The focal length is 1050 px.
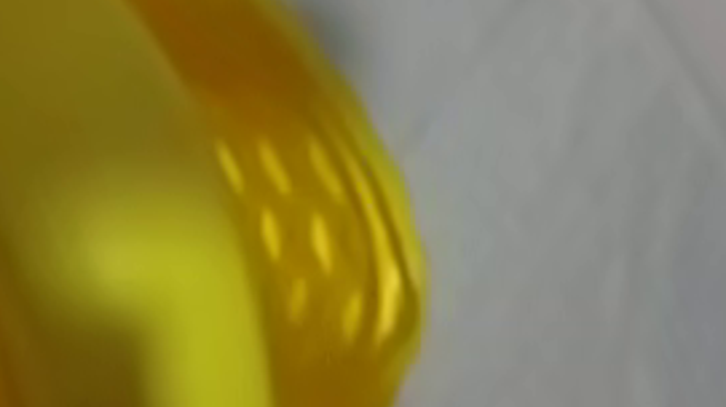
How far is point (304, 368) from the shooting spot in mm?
250

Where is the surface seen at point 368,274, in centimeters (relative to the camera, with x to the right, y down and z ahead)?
(0.1, 1.6, 23.7)

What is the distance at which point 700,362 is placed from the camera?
0.408m

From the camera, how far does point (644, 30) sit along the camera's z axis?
393 millimetres

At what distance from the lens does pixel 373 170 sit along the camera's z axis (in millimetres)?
223

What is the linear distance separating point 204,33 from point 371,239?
0.191 feet

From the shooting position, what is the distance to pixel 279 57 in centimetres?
21.7

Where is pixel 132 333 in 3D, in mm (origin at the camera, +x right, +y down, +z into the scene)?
(-26, 15, 115)

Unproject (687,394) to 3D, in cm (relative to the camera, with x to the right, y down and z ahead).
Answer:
(13.4, 7.5, 40.6)

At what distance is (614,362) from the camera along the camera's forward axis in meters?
0.386

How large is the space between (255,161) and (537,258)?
15.5cm

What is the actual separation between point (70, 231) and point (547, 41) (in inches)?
11.17

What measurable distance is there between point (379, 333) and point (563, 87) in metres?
0.172

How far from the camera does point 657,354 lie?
39.7 cm

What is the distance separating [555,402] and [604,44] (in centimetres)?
13.4

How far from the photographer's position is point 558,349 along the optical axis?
1.226ft

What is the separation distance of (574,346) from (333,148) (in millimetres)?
184

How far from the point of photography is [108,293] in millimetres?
113
